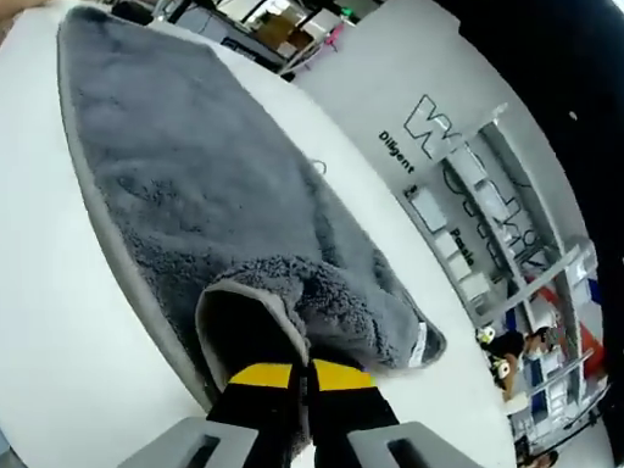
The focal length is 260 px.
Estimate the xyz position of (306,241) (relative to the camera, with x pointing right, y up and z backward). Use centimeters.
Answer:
(-0.5, -0.7, -22.0)

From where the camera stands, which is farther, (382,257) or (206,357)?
(382,257)

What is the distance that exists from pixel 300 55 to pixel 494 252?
2965 millimetres

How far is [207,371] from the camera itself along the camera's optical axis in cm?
9.6

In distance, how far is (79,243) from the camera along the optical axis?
7.9 cm

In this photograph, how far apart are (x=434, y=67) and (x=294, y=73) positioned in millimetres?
1538

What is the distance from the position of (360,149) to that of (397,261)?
2425 mm

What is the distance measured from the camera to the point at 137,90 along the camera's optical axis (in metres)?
0.158

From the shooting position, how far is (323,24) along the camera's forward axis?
2.761 meters

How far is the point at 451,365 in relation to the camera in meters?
0.387

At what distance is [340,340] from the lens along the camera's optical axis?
12.3 centimetres

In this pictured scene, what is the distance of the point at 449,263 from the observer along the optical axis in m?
2.250

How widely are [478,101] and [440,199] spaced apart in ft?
3.914

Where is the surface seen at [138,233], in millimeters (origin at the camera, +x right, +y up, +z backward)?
(-85, 1, -107)

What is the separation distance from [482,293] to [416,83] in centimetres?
224.3

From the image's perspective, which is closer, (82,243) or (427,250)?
(82,243)

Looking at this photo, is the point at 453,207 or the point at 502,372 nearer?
the point at 502,372

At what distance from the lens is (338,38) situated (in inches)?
86.26

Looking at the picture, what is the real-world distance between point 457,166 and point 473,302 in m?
1.348

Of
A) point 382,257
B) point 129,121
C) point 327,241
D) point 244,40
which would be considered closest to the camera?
point 129,121

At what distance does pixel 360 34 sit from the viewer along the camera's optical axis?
2.122 metres

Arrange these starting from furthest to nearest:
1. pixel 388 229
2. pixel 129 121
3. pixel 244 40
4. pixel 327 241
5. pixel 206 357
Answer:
pixel 244 40
pixel 388 229
pixel 327 241
pixel 129 121
pixel 206 357

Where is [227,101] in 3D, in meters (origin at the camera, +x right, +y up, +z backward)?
(-0.104, 0.168, -0.282)
